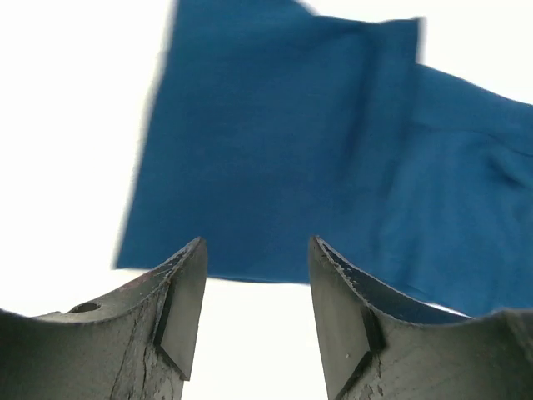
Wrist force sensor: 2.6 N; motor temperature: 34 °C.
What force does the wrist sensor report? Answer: 2.6 N
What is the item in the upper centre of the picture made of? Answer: Fabric
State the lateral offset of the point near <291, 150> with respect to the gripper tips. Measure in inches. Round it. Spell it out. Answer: Right by one inch.
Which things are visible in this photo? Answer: Blue fabric, two gripper fingers, white surface
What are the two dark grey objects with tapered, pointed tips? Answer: Gripper fingers
